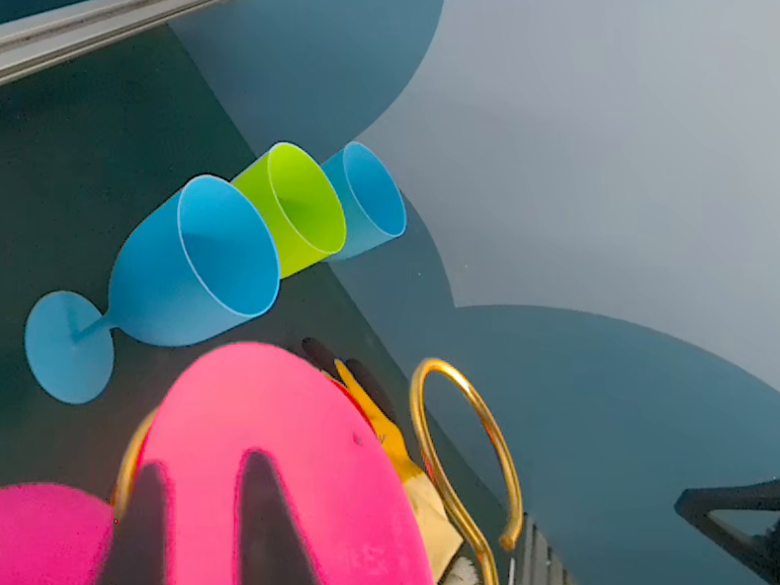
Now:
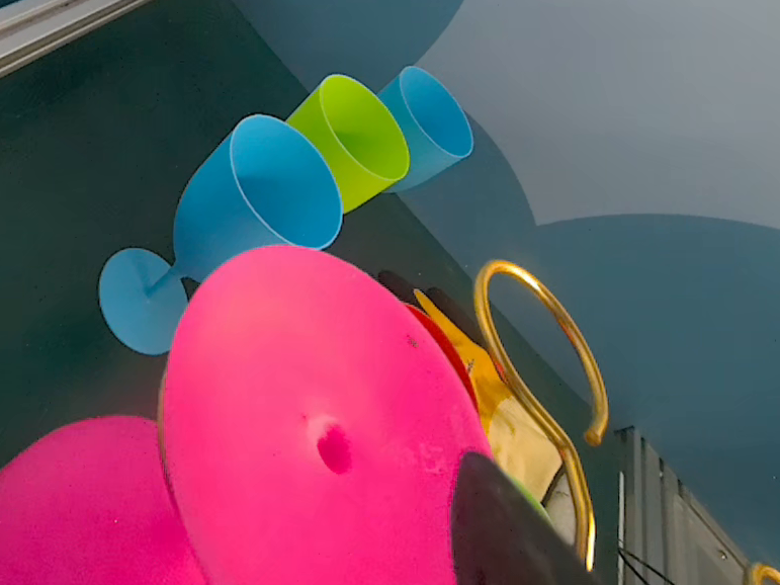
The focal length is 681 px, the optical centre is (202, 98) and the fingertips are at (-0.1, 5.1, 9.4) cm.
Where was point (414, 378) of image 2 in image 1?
[360, 481]
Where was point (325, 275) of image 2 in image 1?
[284, 375]
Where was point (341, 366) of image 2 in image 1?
[294, 467]
